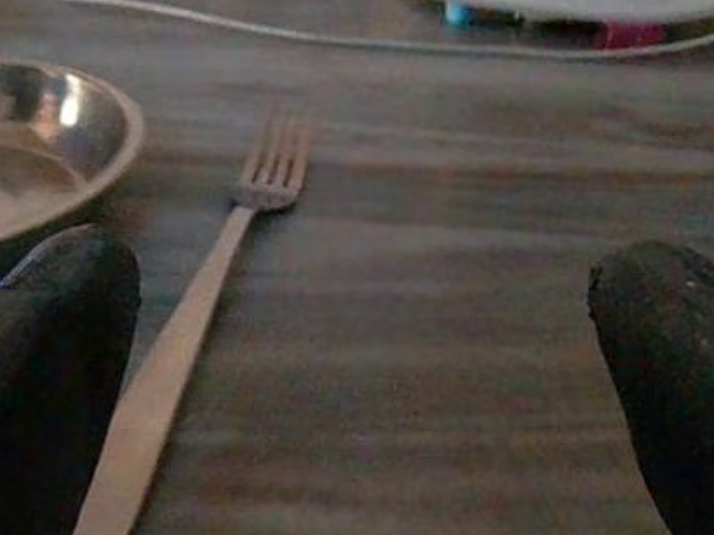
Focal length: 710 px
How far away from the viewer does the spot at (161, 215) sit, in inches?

8.8 in

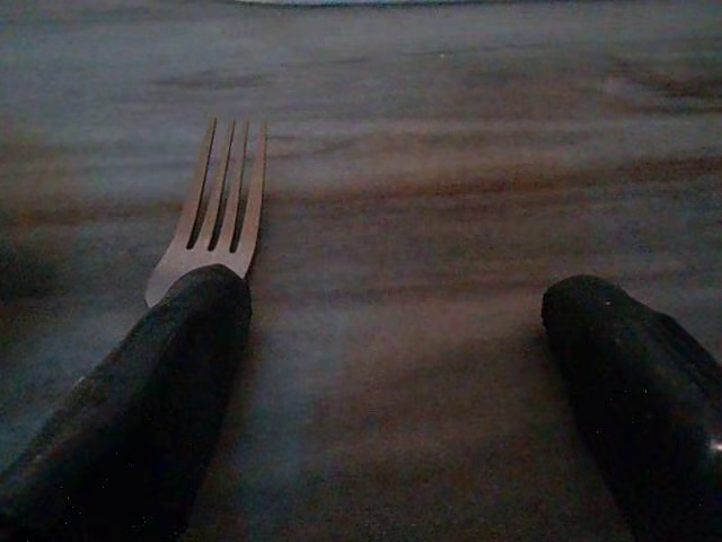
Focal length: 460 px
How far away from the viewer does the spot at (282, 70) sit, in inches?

7.1 in

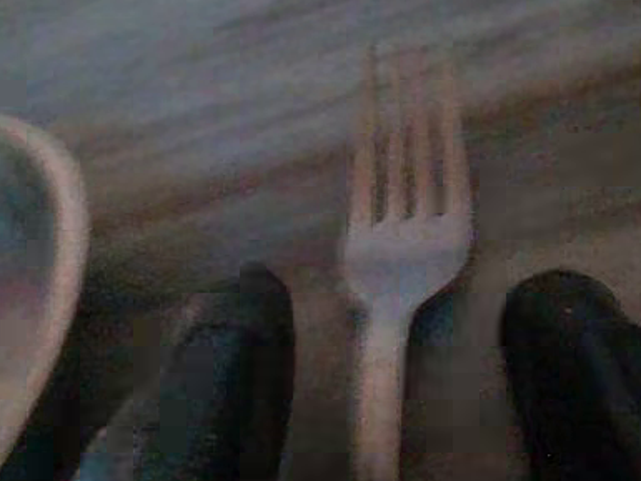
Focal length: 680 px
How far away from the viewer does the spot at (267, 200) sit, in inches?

5.6 in

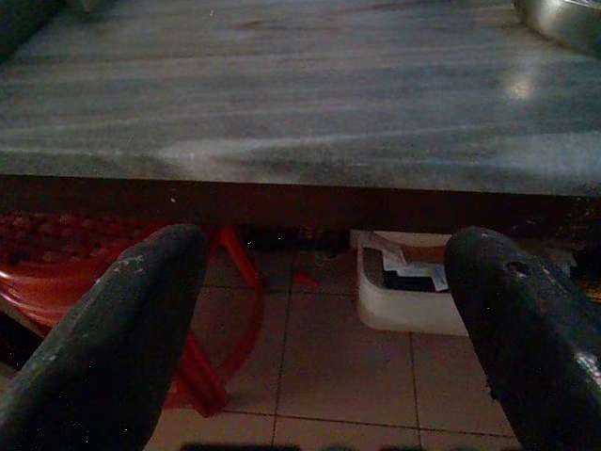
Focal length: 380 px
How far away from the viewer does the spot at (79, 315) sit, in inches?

2.5 in

